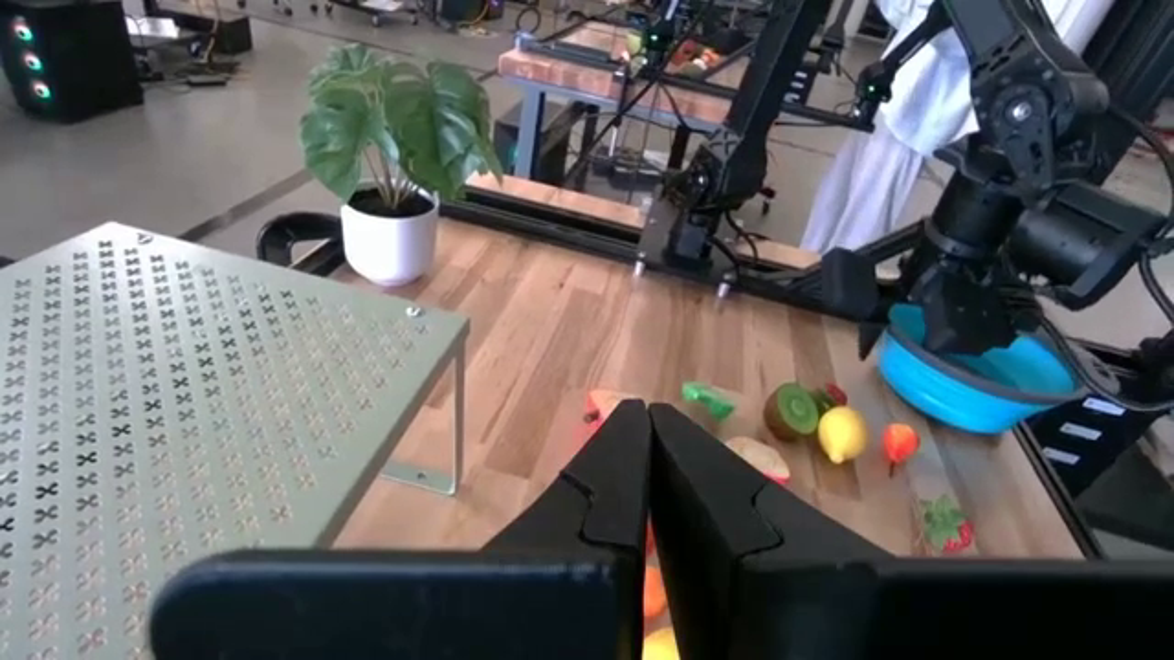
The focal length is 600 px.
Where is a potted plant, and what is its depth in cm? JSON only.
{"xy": [397, 118], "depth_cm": 48.6}
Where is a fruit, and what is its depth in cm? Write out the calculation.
Position in the image: (841, 422)
Edge pixels: (833, 407), (851, 460)
Apparent span = √((851 - 833)² + (460 - 407)²) = 56 px
True span ≈ 4.7 cm
Distance = focal length × true span / apparent span = 600 × 4.7 / 56 = 50.4 cm
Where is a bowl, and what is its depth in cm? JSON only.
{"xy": [980, 393], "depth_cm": 54.9}
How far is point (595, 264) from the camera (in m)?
0.750
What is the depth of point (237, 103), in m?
3.723
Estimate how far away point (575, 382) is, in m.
0.555
